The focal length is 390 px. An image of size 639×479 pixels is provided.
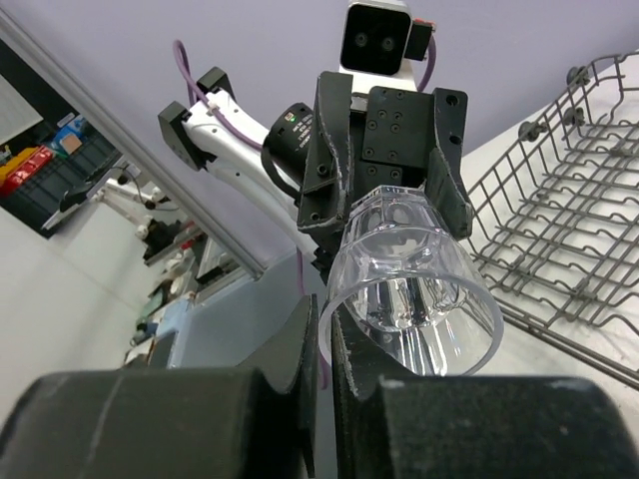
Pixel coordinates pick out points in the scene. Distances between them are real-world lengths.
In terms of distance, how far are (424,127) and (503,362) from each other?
1.068ft

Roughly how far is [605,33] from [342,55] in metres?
0.699

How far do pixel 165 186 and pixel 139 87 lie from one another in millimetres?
183

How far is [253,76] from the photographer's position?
67.8 centimetres

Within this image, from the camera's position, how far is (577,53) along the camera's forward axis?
705mm

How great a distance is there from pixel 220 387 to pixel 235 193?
803 mm

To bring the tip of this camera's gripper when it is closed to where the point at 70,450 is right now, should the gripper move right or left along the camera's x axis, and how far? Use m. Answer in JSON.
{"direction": "left", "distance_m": 0.019}

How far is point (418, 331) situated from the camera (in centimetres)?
15.9

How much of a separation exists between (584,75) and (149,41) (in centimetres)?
67.5

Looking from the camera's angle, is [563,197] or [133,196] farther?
[133,196]

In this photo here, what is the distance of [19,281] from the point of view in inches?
92.76

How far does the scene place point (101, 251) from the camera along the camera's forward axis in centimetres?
298.8

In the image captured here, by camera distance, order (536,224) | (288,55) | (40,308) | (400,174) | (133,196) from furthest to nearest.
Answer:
(40,308) → (133,196) → (288,55) → (536,224) → (400,174)

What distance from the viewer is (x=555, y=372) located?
0.406m

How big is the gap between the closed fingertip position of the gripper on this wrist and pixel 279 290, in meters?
0.674

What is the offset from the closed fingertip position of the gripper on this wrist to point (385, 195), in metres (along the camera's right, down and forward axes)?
(0.027, -0.040, 0.024)

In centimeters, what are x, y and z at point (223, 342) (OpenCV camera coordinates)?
(-21.6, 20.1, 81.0)

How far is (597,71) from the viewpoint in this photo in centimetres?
70.1

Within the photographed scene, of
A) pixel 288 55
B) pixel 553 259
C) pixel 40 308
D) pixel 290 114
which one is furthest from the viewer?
pixel 40 308

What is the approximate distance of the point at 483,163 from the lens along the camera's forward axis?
2.331ft

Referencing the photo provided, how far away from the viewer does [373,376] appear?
3.04 inches

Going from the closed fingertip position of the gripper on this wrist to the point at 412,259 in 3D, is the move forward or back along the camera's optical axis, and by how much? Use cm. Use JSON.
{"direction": "back", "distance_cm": 1.8}

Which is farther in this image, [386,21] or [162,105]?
[162,105]

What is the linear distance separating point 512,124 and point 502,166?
15.6 centimetres

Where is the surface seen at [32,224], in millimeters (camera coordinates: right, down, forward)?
(-1979, -146, 2601)

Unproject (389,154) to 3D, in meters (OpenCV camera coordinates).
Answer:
(0.037, -0.054, 0.233)

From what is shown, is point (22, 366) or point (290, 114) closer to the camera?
point (290, 114)
